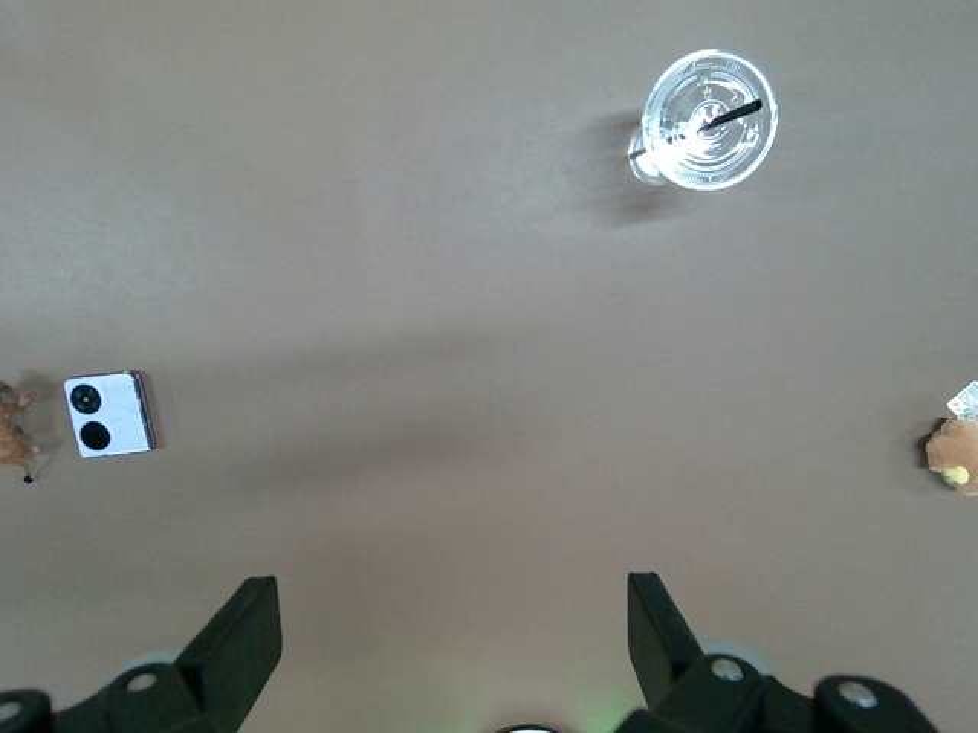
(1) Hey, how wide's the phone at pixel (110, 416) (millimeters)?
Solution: approx. 81 mm
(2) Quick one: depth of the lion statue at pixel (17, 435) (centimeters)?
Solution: approx. 61.0 cm
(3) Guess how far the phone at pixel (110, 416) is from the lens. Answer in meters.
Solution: approx. 0.605 m
